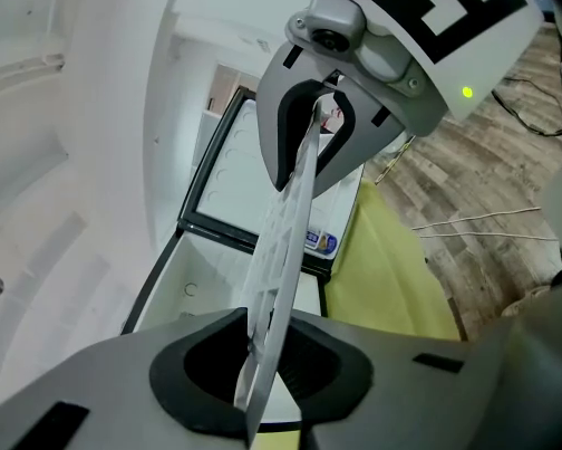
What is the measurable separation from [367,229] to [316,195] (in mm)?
402

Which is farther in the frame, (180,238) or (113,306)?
(113,306)

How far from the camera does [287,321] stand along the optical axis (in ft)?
0.26

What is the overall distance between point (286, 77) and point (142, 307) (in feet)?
1.33

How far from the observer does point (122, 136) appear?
1.23 m

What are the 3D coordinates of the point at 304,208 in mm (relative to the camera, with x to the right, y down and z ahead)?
(15, -11, 106)

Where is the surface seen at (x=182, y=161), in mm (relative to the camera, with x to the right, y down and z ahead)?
(-2014, -1341, 3003)

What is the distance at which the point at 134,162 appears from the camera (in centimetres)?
147.7

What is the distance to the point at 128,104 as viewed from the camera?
3.340 feet

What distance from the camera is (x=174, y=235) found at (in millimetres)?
388

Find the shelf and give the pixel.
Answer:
(282,233)

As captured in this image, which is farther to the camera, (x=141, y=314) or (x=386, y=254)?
(x=386, y=254)

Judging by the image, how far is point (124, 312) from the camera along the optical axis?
2.02 m

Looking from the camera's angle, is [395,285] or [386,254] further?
[386,254]

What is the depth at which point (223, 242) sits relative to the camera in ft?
1.41

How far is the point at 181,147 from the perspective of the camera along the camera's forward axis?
2.75m

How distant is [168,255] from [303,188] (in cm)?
37.7

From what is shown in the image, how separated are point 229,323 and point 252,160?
43.1 centimetres
